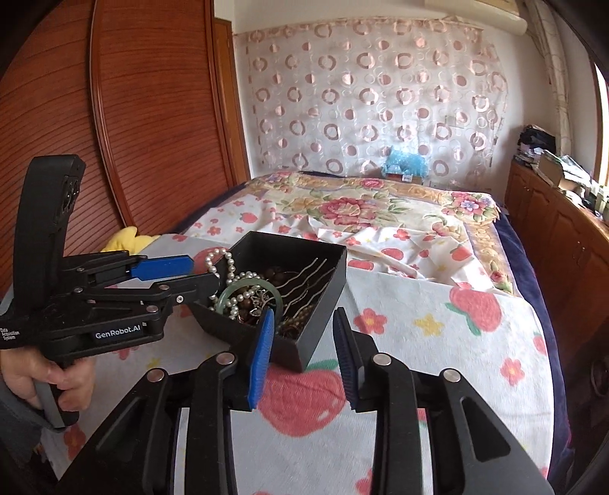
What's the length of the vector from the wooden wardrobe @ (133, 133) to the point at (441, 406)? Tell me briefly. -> Around 1.096 m, point to point.
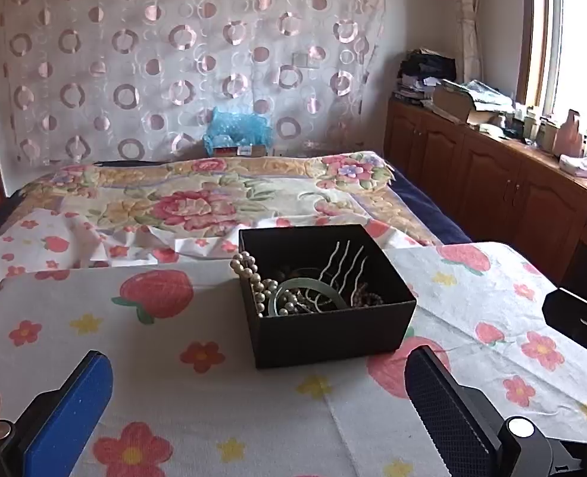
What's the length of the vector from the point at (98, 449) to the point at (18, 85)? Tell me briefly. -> Around 2.201 m, point to point.
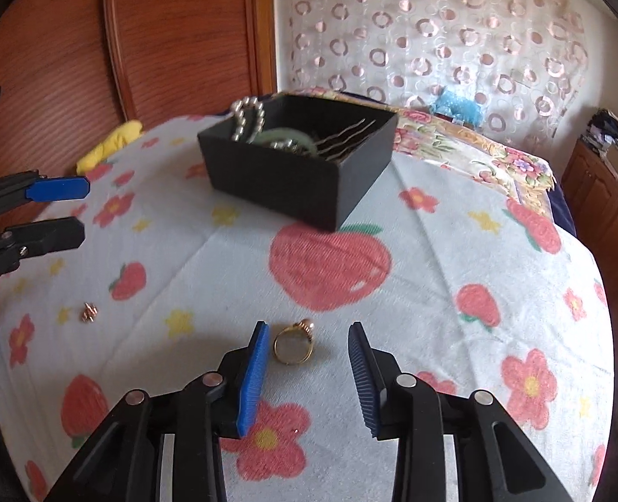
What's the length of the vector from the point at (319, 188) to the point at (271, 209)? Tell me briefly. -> Around 0.056 m, point to point.
